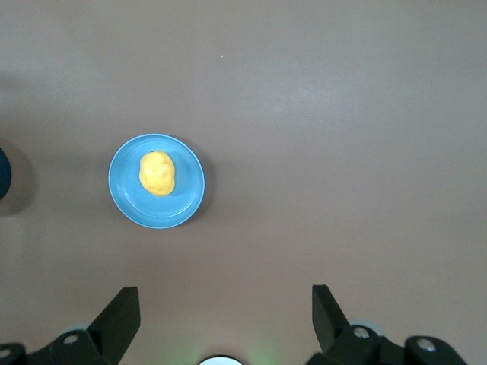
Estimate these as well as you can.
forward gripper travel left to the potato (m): 0.41
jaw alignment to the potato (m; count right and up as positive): [-0.15, 0.04]
